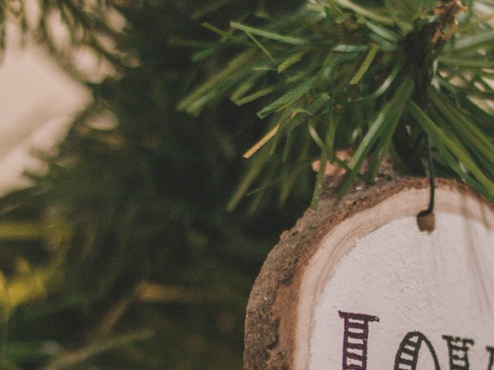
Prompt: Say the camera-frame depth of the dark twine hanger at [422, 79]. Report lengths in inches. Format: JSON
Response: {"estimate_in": 8.7}

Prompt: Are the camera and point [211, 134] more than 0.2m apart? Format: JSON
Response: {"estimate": true}

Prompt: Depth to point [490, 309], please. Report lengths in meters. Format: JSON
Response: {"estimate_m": 0.233}

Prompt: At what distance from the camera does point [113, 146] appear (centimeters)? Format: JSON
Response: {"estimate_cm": 28.8}

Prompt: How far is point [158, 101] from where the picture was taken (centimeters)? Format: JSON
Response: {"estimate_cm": 27.5}

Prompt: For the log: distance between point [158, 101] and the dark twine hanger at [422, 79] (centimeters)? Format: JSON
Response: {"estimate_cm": 8.0}

